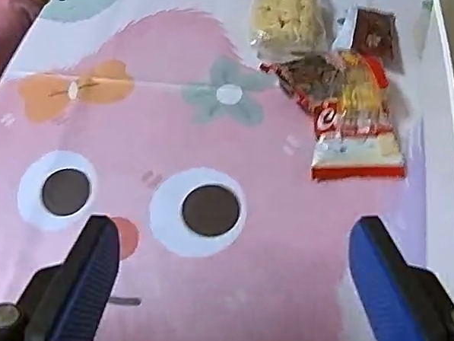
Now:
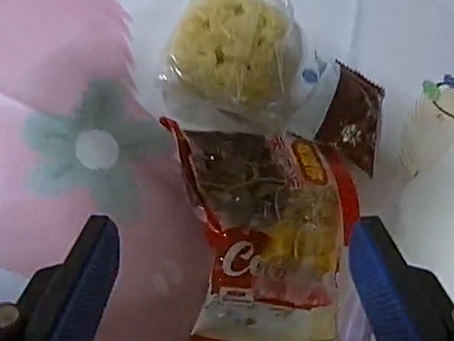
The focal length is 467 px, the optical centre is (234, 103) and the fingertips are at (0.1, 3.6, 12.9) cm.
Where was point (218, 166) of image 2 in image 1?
[299, 73]
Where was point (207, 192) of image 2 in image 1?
[296, 85]
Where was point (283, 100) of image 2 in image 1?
[325, 34]
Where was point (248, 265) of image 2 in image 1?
[332, 120]
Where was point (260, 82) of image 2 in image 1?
[308, 27]
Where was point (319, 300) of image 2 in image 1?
[379, 130]
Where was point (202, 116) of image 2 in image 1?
[284, 54]
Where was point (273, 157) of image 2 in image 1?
[329, 62]
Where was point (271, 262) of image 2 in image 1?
[345, 115]
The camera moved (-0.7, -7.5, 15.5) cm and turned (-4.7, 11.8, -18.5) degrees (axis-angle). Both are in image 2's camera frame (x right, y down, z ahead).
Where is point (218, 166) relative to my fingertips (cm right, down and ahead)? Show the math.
In image 1: (299, 73)
Lens distortion: small
Corrected for the turn = (299, 73) rotated by (4.7, -11.8, 18.5) degrees = (216, 42)
Disparity in y = 42 - 166 = -124 px
Pixels from centre = 42 - 103 = -61 px
Depth = (focal length * move down - pixels from centre * move ahead) / disparity = (467 * (-7.5) - (-61) * 15.5) / (-124) = (-3502.5 - (-945.5)) / (-124) = -2557 / (-124) = 20.6 cm
Right of the camera = (x - centre x) * depth / focal length = (218 - 234) * 20.6 / 467 = -0.7 cm
Down from the camera = (y - centre y) * depth / focal length = (166 - 103) * 20.6 / 467 = 2.8 cm
Offset = (right, down, depth) - fingertips = (-0.7, 2.8, 20.6) - (0.1, 3.6, 12.9) = (-0.8, -0.8, 7.7) cm
Would the fingertips close on that exact spot? no
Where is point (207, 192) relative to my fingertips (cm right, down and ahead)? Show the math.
In image 1: (296, 85)
Lens distortion: small
Corrected for the turn = (296, 85) rotated by (4.7, -11.8, 18.5) degrees = (210, 52)
Disparity in y = 52 - 192 = -140 px
Pixels from centre = 52 - 103 = -51 px
Depth = (focal length * move down - pixels from centre * move ahead) / disparity = (467 * (-7.5) - (-51) * 15.5) / (-140) = (-3502.5 - (-790.5)) / (-140) = -2712 / (-140) = 19.4 cm
Right of the camera = (x - centre x) * depth / focal length = (207 - 234) * 19.4 / 467 = -1.1 cm
Down from the camera = (y - centre y) * depth / focal length = (192 - 103) * 19.4 / 467 = 3.7 cm
Offset = (right, down, depth) - fingertips = (-1.1, 3.7, 19.4) - (0.1, 3.6, 12.9) = (-1.2, 0.1, 6.5) cm
Would the fingertips close on that exact spot? no
